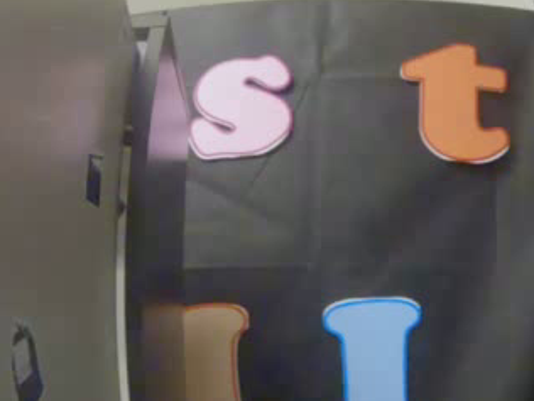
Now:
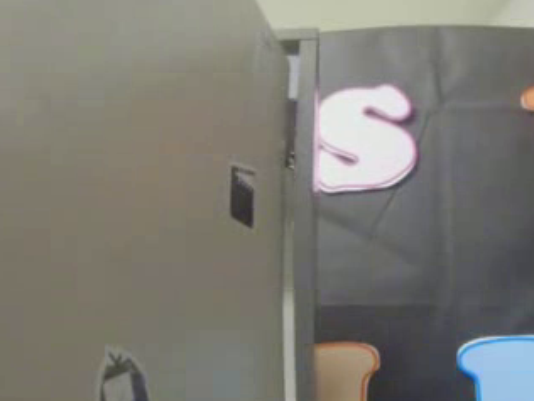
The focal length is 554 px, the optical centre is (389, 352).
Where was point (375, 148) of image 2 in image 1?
[252, 116]
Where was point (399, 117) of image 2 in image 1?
[278, 87]
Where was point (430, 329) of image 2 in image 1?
[297, 290]
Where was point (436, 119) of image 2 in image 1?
[315, 89]
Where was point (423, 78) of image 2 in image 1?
[306, 49]
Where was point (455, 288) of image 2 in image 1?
[322, 251]
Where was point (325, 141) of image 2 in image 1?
[204, 110]
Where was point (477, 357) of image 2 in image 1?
[342, 318]
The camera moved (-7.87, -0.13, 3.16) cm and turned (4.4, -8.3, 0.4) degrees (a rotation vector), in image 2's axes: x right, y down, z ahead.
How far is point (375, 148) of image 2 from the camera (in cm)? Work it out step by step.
Same point in image 1: (252, 116)
Lens distortion: too large to triangulate
Estimated depth ≈ 81.0 cm
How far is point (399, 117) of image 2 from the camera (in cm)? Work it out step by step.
Same point in image 1: (278, 87)
Lens distortion: too large to triangulate
Estimated depth ≈ 80.3 cm
